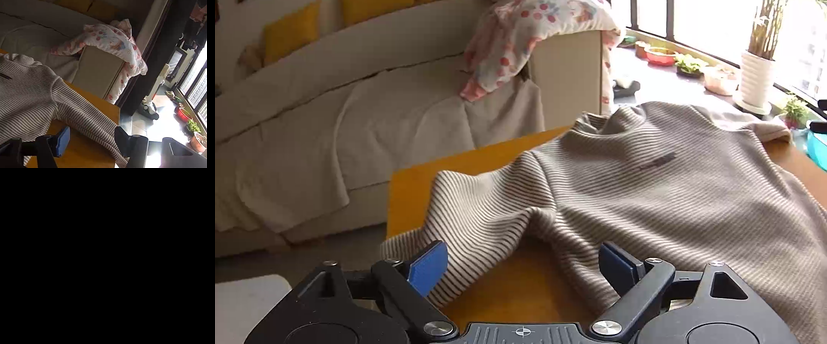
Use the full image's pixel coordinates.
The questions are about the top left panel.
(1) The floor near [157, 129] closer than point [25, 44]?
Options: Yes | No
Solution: No
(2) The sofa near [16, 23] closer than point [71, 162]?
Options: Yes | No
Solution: No
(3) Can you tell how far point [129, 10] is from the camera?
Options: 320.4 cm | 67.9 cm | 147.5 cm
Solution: 147.5 cm
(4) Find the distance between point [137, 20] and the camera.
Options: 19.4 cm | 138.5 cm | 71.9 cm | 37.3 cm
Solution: 138.5 cm
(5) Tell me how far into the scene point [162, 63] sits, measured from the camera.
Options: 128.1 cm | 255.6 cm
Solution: 128.1 cm
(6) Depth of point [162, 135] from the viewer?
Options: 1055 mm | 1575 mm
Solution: 1575 mm
